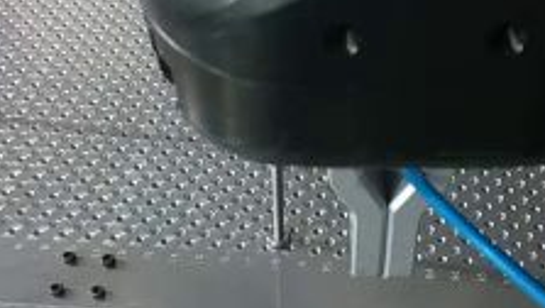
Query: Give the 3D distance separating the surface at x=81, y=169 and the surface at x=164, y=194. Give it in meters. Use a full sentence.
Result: From the surface at x=81, y=169 to the surface at x=164, y=194 it is 0.079 meters.
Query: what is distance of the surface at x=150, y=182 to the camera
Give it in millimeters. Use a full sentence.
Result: The surface at x=150, y=182 sits 639 millimeters from the camera.
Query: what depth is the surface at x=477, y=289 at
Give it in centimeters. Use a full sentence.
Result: Along the camera's viewing axis, the surface at x=477, y=289 is 54.8 centimeters out.
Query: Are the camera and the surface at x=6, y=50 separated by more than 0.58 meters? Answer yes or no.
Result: Yes.
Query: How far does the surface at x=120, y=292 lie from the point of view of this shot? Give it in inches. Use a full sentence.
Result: The camera sees the surface at x=120, y=292 at a depth of 21.9 inches.
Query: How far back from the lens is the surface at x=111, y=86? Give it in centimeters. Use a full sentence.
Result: The distance between the lens and the surface at x=111, y=86 is 73.4 centimeters.
